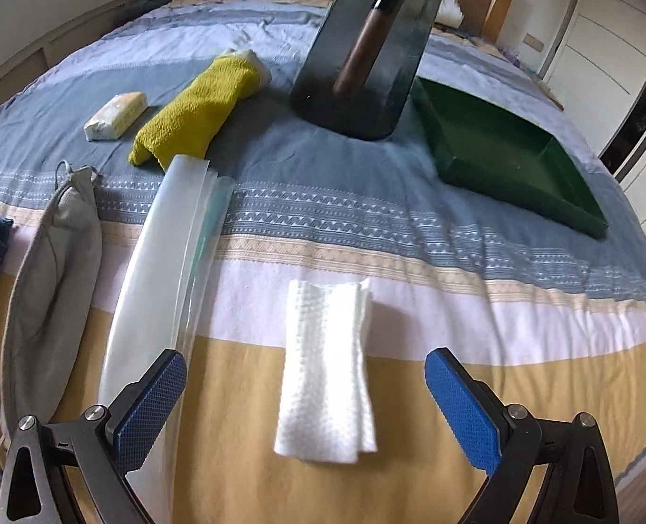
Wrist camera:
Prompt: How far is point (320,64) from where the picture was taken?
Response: It's roughly 24.3 cm from the lens.

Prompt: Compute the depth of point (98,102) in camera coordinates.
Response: Roughly 28.0 cm from the viewpoint.

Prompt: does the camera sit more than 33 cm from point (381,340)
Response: no

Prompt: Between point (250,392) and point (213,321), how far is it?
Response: Around 4.8 cm.

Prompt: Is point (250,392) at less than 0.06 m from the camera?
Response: no

